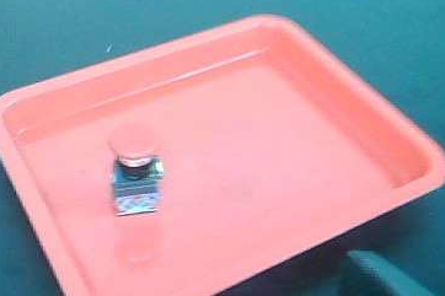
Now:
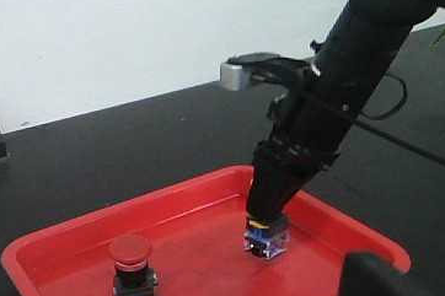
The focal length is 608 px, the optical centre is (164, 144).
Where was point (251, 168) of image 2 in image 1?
[280, 20]
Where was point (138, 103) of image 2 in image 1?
out of view
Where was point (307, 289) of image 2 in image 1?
[327, 184]
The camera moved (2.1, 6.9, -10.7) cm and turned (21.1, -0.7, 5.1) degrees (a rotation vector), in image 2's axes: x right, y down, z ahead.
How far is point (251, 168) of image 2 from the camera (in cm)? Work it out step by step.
Same point in image 1: (280, 20)
Lens distortion: small
With the camera's turn undone = (280, 20) rotated by (-21.1, 0.7, -5.1) degrees = (285, 236)
Disparity in y = 236 - 168 = 68 px
Pixels from centre = 236 - 144 = 92 px
Depth = (focal length * move down - pixels from centre * move ahead) / disparity = (608 * 6.9 - 92 * (-10.7)) / 68 = (4195.2 - (-984.4)) / 68 = 5179.6 / 68 = 76.2 cm
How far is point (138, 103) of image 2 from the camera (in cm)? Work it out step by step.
Same point in image 1: out of view, so can't triangulate
Depth ~ 107.5 cm
